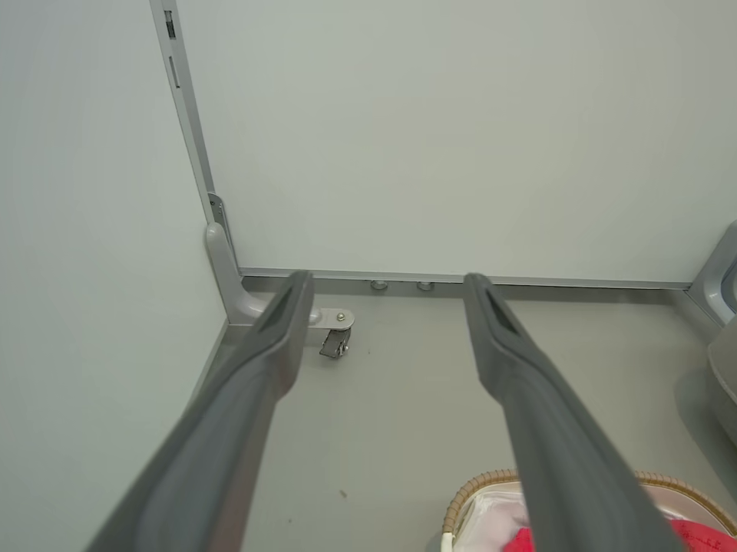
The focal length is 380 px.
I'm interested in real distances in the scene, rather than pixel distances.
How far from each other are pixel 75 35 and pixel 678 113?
0.75 m

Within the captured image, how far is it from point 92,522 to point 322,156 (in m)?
0.51

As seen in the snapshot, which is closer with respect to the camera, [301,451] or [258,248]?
[301,451]

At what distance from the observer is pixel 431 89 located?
20.58 inches

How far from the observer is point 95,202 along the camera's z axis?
31.5cm

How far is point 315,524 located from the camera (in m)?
0.47

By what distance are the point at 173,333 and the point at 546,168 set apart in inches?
23.50

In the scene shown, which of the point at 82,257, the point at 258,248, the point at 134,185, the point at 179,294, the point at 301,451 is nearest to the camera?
the point at 82,257

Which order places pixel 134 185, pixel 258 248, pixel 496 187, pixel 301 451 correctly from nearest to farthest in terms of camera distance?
pixel 134 185 → pixel 301 451 → pixel 496 187 → pixel 258 248

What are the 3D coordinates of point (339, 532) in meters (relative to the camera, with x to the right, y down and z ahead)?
(-0.035, 0.318, 0.469)

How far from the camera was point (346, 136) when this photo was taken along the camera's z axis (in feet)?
1.86

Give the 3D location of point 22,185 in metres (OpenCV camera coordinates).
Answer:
(-0.229, -0.060, 0.244)

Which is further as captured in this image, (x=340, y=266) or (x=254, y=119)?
(x=340, y=266)

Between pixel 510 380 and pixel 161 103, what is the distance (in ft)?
1.51

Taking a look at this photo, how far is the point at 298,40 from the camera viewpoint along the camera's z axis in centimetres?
48.6

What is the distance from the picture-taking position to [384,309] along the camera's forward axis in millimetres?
773

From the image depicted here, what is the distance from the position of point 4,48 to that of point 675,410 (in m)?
0.91

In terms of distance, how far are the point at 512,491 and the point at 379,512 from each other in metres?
0.19

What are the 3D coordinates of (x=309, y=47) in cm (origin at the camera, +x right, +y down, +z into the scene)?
(-7.9, -30.7, 49.1)

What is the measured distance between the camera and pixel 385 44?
0.49 meters

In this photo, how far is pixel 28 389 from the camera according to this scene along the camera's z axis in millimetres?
259

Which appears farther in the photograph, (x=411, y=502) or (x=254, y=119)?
(x=254, y=119)

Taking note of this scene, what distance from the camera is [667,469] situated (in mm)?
528
